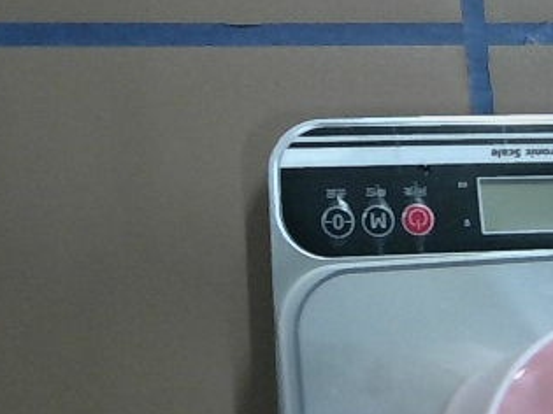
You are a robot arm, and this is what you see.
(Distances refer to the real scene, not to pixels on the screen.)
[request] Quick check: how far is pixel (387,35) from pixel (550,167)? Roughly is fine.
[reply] About 0.09 m.
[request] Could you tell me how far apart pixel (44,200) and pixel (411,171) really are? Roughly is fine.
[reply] About 0.15 m.
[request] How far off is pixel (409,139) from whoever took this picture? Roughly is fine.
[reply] About 0.32 m.
